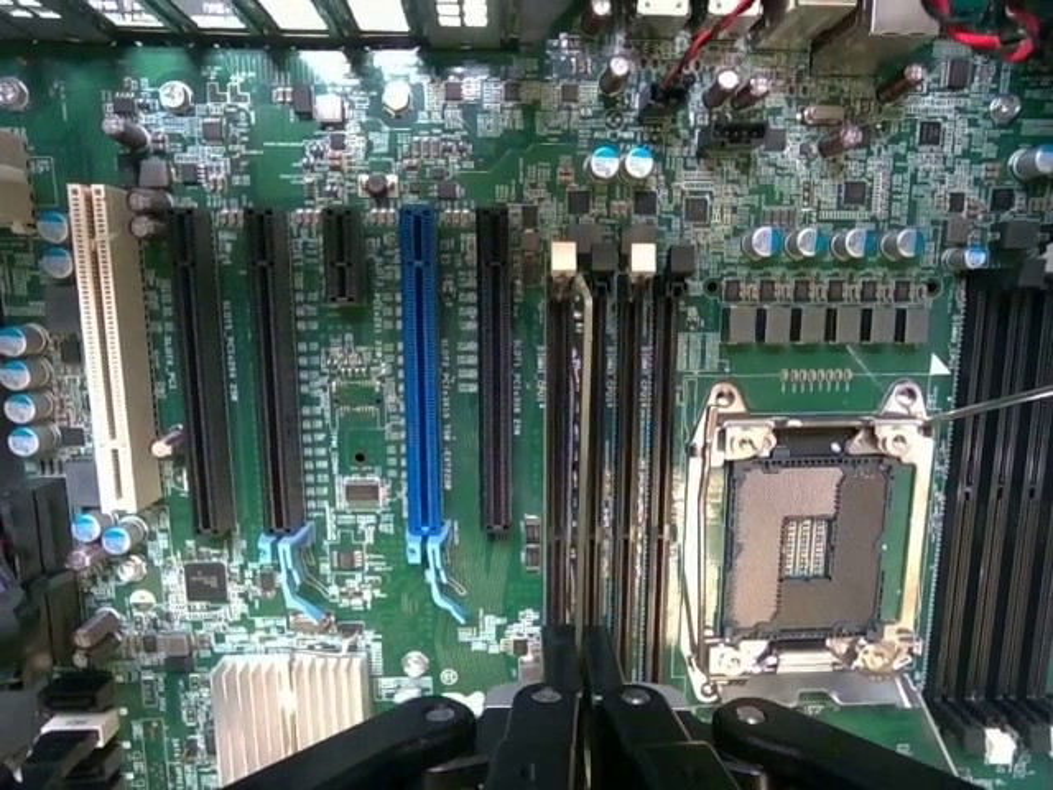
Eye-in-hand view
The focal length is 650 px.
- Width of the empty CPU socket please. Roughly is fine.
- Maybe 49 mm.
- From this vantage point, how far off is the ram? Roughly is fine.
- It's 188 mm away.
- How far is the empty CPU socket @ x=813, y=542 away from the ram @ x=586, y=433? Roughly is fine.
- Approximately 80 mm.
